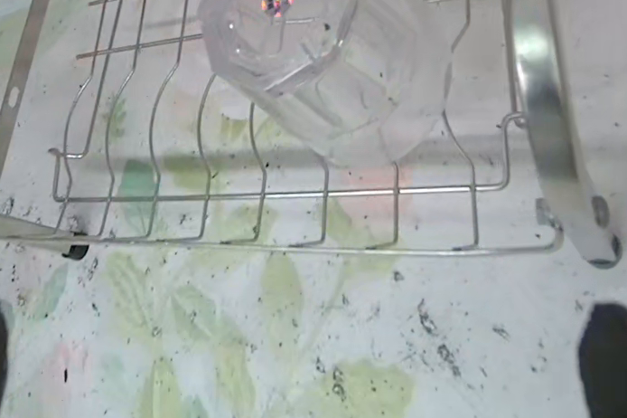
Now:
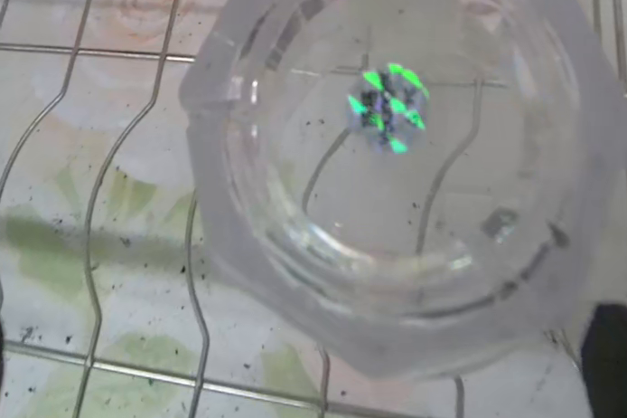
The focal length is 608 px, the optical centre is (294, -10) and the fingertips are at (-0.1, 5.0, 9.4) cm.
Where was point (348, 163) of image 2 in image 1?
[261, 28]
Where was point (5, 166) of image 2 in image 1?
[151, 115]
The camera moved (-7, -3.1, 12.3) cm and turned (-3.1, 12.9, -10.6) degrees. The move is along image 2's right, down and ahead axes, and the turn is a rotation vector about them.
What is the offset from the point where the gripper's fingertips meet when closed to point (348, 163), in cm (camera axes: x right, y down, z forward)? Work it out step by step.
Same point in image 1: (261, 28)
Lens distortion: small
Corrected for the turn = (261, 28) rotated by (3.1, -12.9, 10.6) degrees = (117, -24)
Shift in x = 117 − 348 = -231 px
Pixels from centre = 117 − 294 = -177 px
Depth = (focal length × move right − pixels from centre × move ahead) / shift = (608 × (-7) − (-177) × 12.3) / (-231) = (-4256 − (-2177.1)) / (-231) = -2078.9 / (-231) = 9.0 cm
Right of the camera ≈ 0.8 cm
Down from the camera ≈ 2.4 cm
From the fingertips = (right, down, depth) − fingertips = (0.8, 2.4, 9.0) − (-0.1, 5.0, 9.4) = (0.9, -2.6, -0.4) cm
Between the fingers? no
